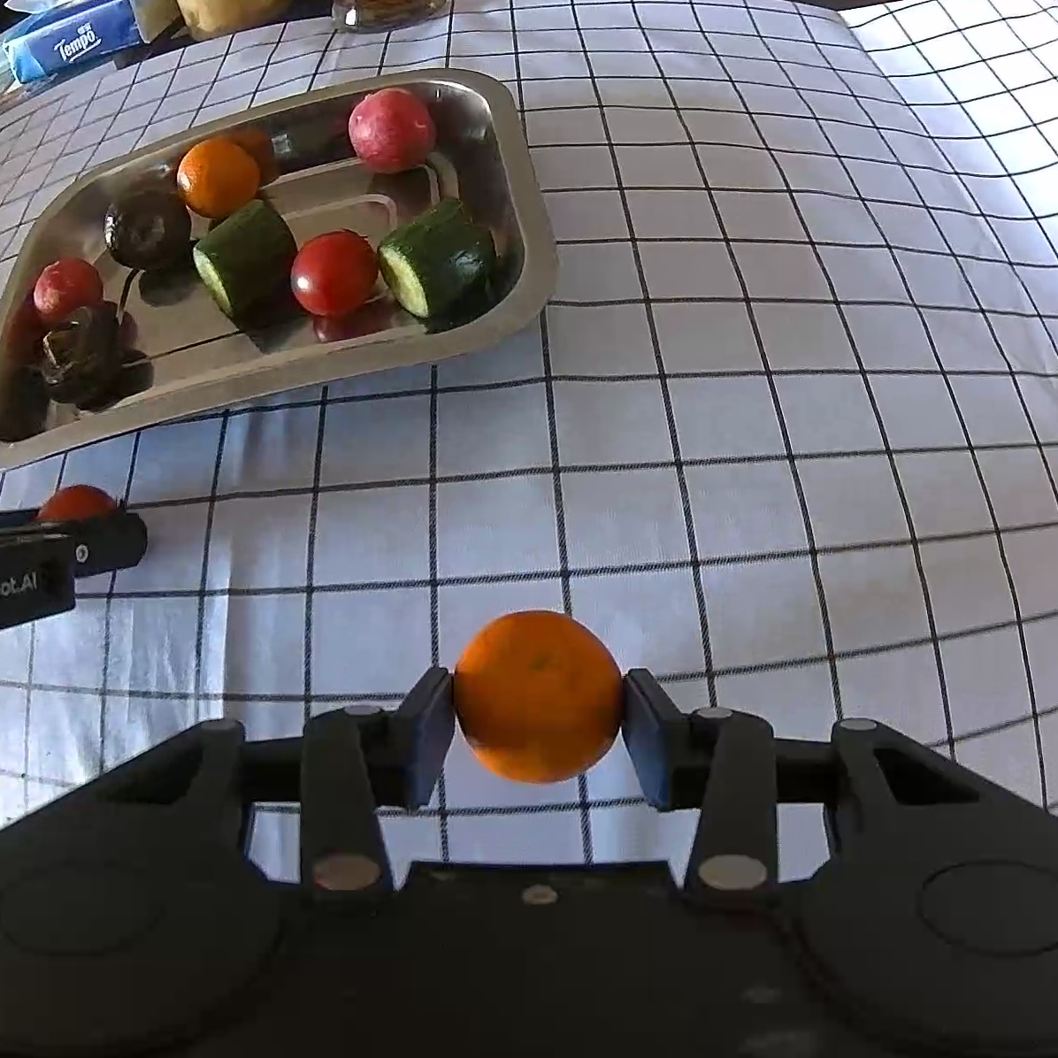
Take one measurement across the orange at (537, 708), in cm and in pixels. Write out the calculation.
True size ≈ 3.4 cm
Edge pixels: (537, 610), (537, 782)
Size in the image = 782 - 610 = 172 px
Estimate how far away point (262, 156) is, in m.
0.271
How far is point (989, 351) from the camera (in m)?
0.240
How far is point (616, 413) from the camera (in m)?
0.228
